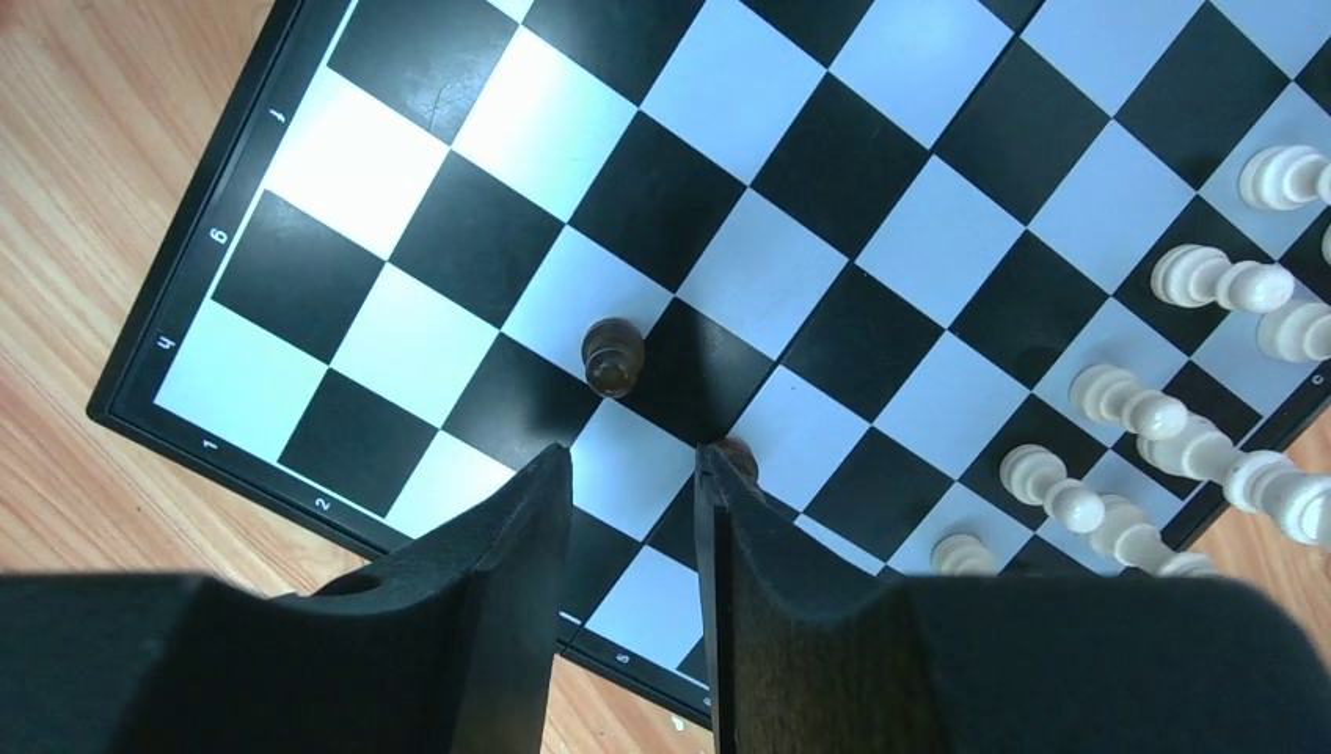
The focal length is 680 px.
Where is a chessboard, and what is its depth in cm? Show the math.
Pixel: (871, 192)
Edges: (112, 359), (1273, 359)
Size in pixels = 1273 - 112 = 1161 px
True size: about 30.6 cm
Distance = focal length * true size / size in pixels = 680 * 30.6 / 1161 = 17.9 cm
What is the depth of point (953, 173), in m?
0.16
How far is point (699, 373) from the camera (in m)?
0.18
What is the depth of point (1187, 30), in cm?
15.8
